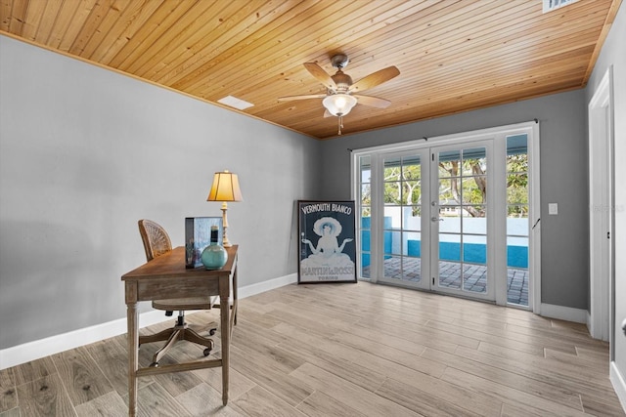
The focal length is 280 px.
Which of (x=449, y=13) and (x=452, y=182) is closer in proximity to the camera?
(x=449, y=13)

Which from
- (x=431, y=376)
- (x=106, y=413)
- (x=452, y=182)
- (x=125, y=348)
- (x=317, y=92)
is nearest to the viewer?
(x=106, y=413)

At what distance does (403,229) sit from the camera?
411cm

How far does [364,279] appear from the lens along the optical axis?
4.49m

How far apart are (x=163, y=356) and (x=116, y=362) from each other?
1.03 ft

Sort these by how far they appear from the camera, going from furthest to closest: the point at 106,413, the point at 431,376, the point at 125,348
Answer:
the point at 125,348, the point at 431,376, the point at 106,413

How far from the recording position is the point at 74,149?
2.34 metres

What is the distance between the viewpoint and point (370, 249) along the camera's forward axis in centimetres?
444

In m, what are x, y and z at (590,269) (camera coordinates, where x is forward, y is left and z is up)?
(2.63, -2.62, -0.57)

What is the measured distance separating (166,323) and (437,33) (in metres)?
3.50

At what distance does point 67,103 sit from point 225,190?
1441 mm

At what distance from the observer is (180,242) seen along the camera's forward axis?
3.04 metres

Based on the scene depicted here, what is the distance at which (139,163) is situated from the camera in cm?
273

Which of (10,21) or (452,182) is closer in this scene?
(10,21)

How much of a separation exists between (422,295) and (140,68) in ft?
13.3

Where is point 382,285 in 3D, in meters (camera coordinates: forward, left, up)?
(4.21, -1.05, -1.16)

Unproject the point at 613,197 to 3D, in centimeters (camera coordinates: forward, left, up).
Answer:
(189, -203, 7)

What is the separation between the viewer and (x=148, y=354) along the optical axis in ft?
7.32

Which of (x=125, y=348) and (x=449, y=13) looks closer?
(x=449, y=13)

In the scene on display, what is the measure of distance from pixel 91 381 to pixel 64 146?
71.0 inches

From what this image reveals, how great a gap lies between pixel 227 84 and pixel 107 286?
224 cm

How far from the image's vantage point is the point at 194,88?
2973 mm

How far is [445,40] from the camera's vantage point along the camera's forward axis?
6.89ft
